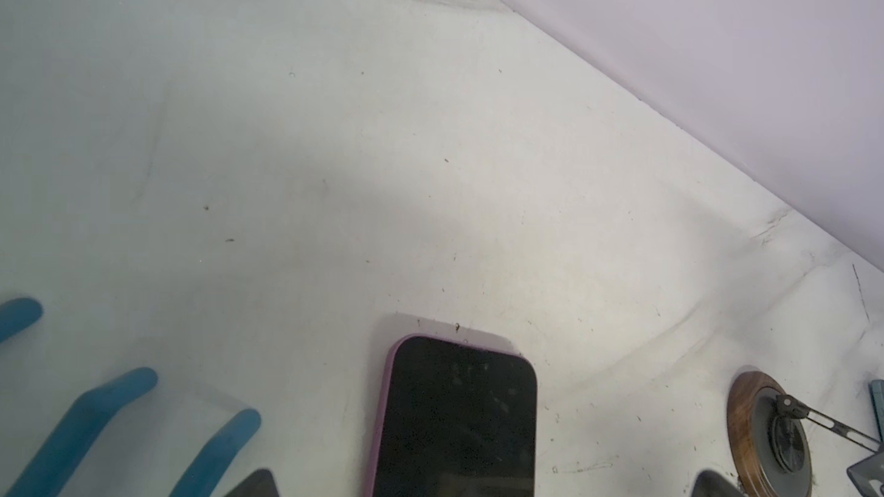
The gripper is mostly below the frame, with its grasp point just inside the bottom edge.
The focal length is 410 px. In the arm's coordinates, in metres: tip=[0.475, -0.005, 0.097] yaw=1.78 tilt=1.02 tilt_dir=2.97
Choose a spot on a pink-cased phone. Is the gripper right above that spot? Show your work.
Pink-cased phone: at (453, 470)
Going straight down, the gripper lands at: (393, 485)
Offset right in the image ≈ 0.023 m
Offset up in the image ≈ 0.004 m
Image right, in the arm's axes = (cos(yaw), sin(yaw)) = (cos(1.78), sin(1.78)) = (-0.208, 0.978)
Image up, in the arm's axes = (-sin(yaw), cos(yaw)) = (-0.978, -0.208)
Move = offset right × image right + offset up × image up = 0.023 × (-0.208, 0.978) + 0.004 × (-0.978, -0.208) = (-0.009, 0.022) m
Target = tip + move = (0.475, -0.005) + (-0.009, 0.022) = (0.466, 0.017) m
Distance to move = √((-0.009)² + 0.022²) = 0.024 m
Lined up (within 0.02 m)? 0.024 ≥ 0.02, so no
